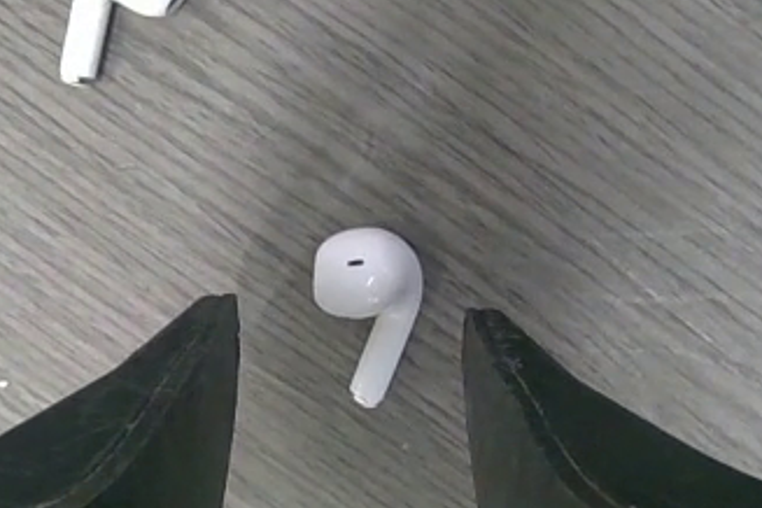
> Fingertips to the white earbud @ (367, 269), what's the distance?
1.1 cm.
